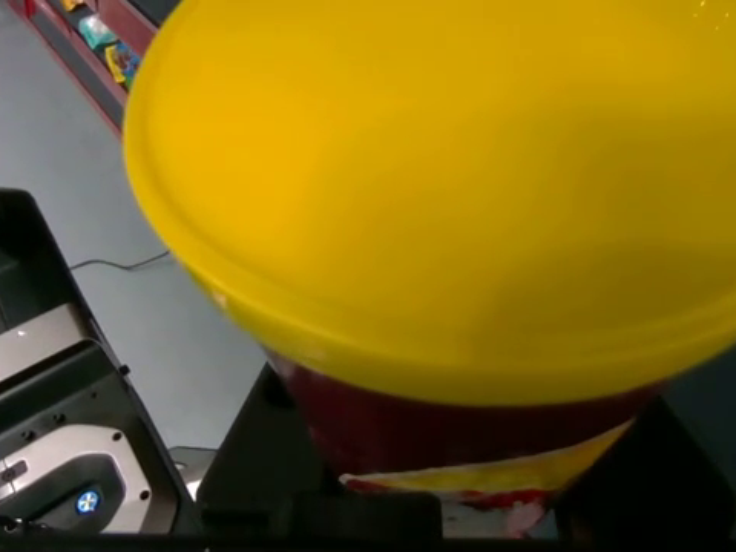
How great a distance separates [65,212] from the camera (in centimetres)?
159.4

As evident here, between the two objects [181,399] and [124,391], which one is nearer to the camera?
[124,391]

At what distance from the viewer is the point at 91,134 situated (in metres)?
1.744

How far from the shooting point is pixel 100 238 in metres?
1.539

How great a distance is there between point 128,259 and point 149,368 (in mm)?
354

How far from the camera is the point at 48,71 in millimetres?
1913

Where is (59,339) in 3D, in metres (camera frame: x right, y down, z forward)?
(-0.299, 0.062, 0.504)

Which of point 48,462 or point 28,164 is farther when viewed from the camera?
point 28,164

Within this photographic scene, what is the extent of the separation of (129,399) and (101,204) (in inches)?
50.85

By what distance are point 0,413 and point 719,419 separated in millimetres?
564

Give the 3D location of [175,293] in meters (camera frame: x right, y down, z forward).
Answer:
(-0.535, 0.050, 1.432)

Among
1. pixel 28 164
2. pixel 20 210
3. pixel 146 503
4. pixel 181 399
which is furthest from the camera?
pixel 28 164

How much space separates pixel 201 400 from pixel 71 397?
2.603 feet

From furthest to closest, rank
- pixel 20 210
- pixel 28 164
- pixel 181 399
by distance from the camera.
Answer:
pixel 28 164 → pixel 181 399 → pixel 20 210

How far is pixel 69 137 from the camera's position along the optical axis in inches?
68.56

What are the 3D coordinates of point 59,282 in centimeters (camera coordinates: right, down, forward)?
(-32.5, 0.7, 54.8)

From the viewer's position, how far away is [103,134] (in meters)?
1.740

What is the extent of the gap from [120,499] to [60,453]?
0.072m

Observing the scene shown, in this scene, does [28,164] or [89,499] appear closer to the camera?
[89,499]

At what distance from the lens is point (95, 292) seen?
1.480m

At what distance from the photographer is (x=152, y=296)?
1.440m

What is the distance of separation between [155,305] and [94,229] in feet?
1.151

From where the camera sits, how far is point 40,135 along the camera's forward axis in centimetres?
175.3
